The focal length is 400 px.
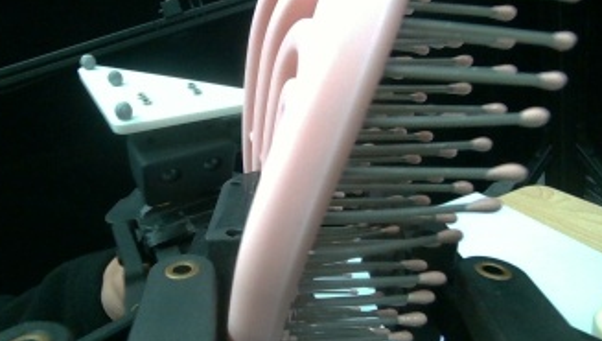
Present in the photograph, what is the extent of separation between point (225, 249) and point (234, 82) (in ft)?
3.434

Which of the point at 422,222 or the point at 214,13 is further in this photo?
the point at 214,13

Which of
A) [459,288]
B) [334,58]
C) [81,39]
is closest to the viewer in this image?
[334,58]

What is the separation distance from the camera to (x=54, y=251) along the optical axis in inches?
41.60

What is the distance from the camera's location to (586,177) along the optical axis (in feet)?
4.489

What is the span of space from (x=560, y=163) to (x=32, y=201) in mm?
1591

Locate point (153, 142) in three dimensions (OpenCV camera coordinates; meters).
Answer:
(-0.067, -0.013, 0.178)

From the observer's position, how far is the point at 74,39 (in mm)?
974

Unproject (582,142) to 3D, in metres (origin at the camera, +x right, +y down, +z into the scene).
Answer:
(0.895, -0.087, 1.337)

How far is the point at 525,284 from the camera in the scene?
7.1 cm

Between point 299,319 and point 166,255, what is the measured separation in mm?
115

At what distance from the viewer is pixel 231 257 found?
0.075 m

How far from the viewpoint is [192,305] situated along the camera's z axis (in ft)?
0.203

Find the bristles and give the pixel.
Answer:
[426, 194]

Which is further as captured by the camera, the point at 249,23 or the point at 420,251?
the point at 249,23

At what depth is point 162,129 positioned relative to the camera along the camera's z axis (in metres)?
0.181

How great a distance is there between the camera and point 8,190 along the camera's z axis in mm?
973

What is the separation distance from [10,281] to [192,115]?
119.7 centimetres
